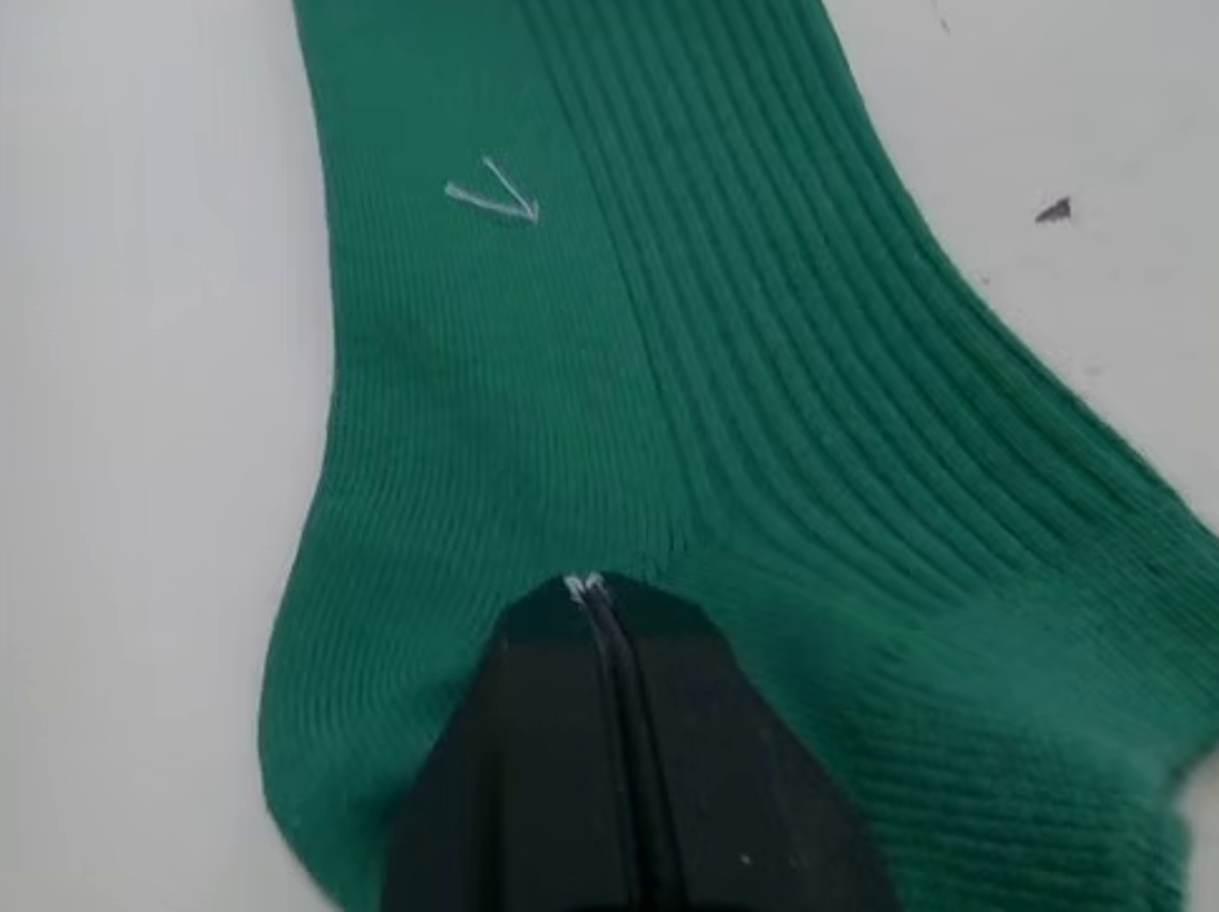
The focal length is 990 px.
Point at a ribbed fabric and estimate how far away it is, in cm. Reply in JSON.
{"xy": [710, 285], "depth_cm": 12.3}
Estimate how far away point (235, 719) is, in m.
0.104
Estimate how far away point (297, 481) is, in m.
0.118
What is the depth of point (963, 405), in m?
0.110
